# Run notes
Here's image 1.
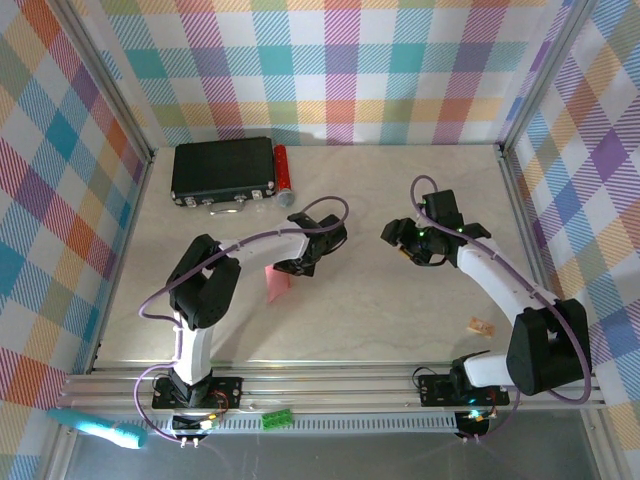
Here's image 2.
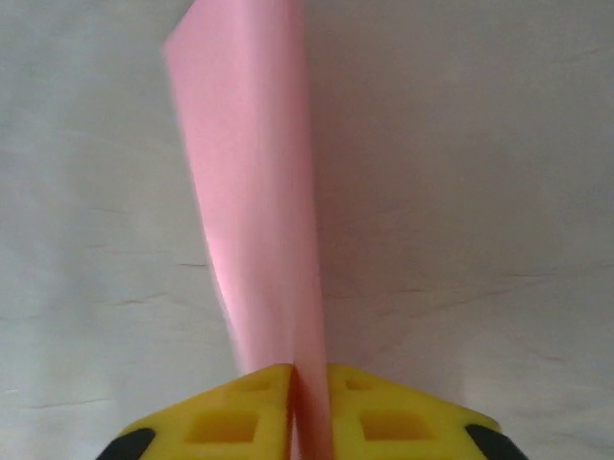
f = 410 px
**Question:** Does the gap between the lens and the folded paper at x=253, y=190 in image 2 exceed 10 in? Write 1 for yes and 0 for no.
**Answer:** 0

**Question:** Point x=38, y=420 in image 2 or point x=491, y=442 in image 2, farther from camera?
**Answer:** Point x=38, y=420 in image 2.

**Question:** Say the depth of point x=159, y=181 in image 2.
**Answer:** Around 6.4 in.

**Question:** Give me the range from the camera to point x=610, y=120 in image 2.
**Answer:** Around 3.9 in.

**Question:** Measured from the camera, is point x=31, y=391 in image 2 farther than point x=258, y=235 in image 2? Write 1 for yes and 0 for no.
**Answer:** 1

